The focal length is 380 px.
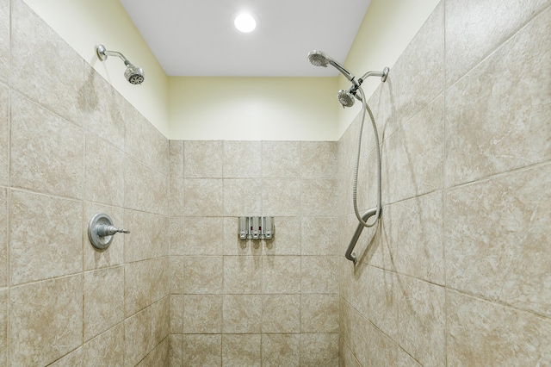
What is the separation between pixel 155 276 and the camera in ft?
7.82

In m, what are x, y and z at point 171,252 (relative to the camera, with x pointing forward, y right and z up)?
(2.70, -0.74, -0.49)

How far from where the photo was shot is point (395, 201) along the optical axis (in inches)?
59.2

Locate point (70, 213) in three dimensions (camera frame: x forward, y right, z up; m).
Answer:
(1.38, -0.75, -0.11)

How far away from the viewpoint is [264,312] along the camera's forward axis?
2.69m

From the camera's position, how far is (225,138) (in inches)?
109

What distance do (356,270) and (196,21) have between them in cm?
164

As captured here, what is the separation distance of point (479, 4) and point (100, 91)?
4.77 feet

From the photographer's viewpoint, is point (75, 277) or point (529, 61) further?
point (75, 277)

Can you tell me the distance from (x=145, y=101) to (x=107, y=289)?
3.72ft

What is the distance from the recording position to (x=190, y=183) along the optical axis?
273 centimetres

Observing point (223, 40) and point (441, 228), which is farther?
point (223, 40)

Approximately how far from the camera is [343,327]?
253 cm

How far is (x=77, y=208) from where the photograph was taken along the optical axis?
1434 mm

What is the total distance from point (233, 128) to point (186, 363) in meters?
1.70

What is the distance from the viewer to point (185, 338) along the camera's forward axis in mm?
2676

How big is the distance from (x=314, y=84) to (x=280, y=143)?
1.71 ft

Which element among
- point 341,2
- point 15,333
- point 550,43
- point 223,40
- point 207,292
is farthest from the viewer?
point 207,292

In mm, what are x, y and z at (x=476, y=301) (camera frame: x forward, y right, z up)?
(924, 491, -289)

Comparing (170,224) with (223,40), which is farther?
(170,224)

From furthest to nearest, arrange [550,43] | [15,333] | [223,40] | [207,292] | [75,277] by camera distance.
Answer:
[207,292]
[223,40]
[75,277]
[15,333]
[550,43]

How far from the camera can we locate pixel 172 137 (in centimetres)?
278

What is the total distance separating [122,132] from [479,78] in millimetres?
1592
